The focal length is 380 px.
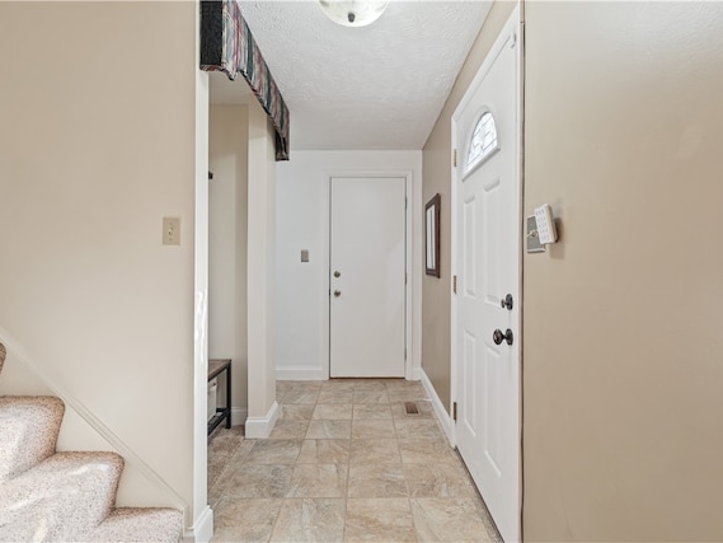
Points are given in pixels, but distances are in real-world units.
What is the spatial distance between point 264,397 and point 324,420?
1.70ft

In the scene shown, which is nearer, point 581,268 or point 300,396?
point 581,268

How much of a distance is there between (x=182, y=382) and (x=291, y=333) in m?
2.35

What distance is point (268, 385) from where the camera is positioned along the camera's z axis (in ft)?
8.55

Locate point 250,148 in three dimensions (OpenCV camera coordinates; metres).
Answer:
(-0.71, -0.79, 2.45)

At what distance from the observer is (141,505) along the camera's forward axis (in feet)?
4.80

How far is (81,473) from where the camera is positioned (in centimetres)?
133

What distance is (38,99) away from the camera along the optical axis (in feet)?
4.82

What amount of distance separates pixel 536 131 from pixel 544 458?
104 cm

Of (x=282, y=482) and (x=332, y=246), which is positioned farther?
(x=332, y=246)

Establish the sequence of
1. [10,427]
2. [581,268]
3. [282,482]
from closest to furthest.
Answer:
[581,268], [10,427], [282,482]

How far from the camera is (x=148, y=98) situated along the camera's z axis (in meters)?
1.47

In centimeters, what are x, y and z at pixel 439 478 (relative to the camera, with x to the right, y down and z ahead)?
(40, 108, 198)

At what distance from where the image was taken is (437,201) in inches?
115

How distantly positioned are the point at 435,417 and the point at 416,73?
91.6 inches

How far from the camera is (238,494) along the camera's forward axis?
1857 mm

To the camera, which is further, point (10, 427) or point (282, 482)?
point (282, 482)

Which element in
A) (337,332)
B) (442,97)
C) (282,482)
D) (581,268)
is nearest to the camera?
(581,268)

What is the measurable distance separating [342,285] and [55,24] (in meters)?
2.78

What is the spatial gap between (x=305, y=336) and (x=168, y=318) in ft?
7.85

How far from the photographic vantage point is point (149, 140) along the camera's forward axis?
4.81ft

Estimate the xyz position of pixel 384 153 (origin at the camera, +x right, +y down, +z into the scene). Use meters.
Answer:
(0.23, -1.18, 3.82)

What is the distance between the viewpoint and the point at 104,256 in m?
1.48
